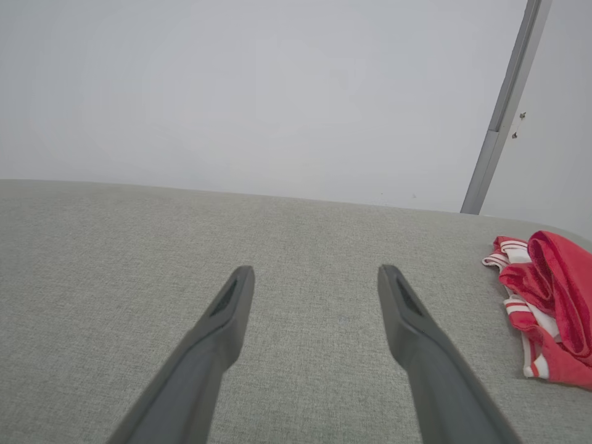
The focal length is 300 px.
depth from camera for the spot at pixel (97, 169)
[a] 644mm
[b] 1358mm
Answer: [a]
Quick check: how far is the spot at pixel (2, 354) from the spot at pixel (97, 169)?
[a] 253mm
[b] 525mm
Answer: [b]
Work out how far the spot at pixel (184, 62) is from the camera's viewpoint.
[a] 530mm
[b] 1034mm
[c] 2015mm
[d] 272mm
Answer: [a]
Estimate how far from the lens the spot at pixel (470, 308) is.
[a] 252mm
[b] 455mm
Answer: [a]
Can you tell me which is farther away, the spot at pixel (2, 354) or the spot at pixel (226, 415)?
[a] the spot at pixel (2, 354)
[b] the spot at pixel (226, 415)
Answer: [a]
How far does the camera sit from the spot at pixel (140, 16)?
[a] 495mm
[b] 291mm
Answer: [a]
